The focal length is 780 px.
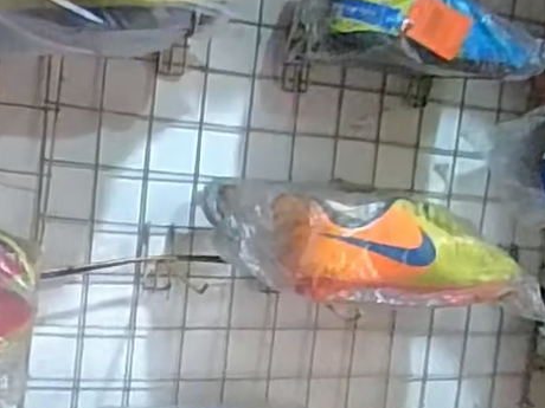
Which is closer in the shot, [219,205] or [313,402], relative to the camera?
[219,205]

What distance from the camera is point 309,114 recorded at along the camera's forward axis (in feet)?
2.640

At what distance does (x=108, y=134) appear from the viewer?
72.5cm

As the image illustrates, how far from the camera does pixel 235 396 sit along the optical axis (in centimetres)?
80.6

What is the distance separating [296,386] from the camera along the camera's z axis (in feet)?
2.737

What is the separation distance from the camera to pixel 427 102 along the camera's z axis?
84.6cm

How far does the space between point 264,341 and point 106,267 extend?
7.54 inches

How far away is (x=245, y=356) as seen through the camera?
0.809m

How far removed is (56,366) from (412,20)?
0.454 meters

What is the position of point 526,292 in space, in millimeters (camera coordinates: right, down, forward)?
(224, 78, 697)

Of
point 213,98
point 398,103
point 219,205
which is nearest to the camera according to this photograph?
point 219,205

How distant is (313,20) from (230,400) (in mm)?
392

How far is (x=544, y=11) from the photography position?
35.12 inches

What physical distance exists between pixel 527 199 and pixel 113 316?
0.439 meters

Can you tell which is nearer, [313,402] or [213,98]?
[213,98]

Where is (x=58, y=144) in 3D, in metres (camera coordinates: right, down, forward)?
(-0.197, -0.055, 0.707)

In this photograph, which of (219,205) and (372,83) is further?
(372,83)

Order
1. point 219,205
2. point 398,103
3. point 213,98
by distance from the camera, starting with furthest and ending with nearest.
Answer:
point 398,103
point 213,98
point 219,205

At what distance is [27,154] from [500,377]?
0.609 metres

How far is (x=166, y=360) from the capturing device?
77.3 centimetres

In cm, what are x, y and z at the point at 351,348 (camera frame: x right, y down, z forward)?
(8.6, 15.8, 85.5)

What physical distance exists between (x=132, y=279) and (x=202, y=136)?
0.155m

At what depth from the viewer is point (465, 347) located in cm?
92.0
